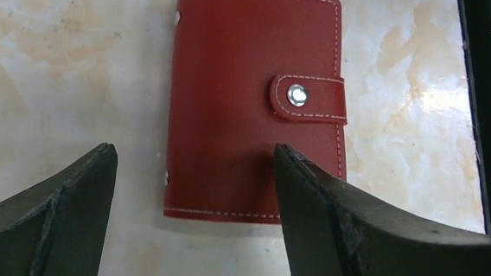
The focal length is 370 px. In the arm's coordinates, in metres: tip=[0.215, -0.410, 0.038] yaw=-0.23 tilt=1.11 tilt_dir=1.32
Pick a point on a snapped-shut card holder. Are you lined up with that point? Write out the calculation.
Snapped-shut card holder: at (257, 93)
Where the gripper would land, going straight down: (193, 156)
Error right in the image ≈ 0.027 m
Error up in the image ≈ 0.026 m
Image right, in the arm's axes = (cos(yaw), sin(yaw)) = (cos(-0.23), sin(-0.23)) = (0.974, -0.228)
Image up, in the arm's axes = (-sin(yaw), cos(yaw)) = (0.228, 0.974)
Move = error right × image right + error up × image up = 0.027 × (0.974, -0.228) + 0.026 × (0.228, 0.974) = (0.032, 0.019) m
Goal = tip + move = (0.215, -0.410) + (0.032, 0.019) = (0.247, -0.391) m
Distance to move = √(0.032² + 0.019²) = 0.037 m
Lined up (within 0.02 m)? 0.037 ≥ 0.02, so no
